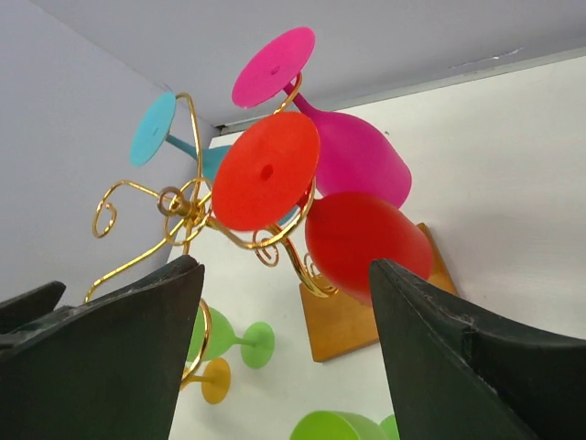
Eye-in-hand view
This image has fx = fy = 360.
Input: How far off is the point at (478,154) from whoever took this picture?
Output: 48.3 cm
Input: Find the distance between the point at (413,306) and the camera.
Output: 9.9 cm
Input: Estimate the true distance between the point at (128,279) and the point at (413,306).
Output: 85.4 cm
